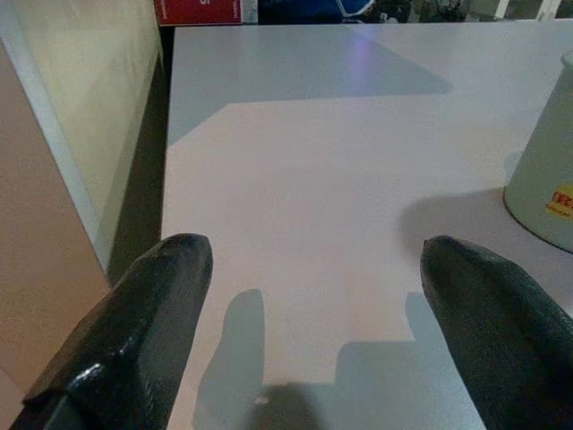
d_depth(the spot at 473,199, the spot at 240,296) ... 7 centimeters.
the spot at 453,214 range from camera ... 22 centimeters.
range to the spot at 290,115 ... 34 centimeters.
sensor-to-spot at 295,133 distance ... 31 centimeters.
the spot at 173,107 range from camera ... 35 centimeters.
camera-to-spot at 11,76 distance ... 15 centimeters.
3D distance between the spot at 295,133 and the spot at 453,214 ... 15 centimeters.
